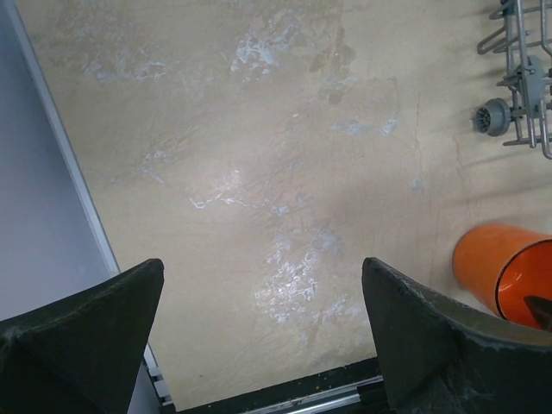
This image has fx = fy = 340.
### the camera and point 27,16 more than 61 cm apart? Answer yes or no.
No.

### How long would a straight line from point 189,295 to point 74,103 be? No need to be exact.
24 cm.

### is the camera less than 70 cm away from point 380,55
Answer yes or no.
Yes.

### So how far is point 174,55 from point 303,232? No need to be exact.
23 cm.

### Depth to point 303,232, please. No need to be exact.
37 cm.

